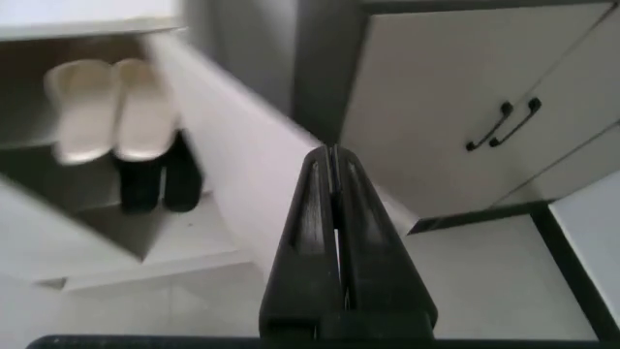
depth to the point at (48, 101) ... 19.1 inches
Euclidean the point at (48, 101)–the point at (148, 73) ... 6.2 inches
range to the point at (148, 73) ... 19.5 inches
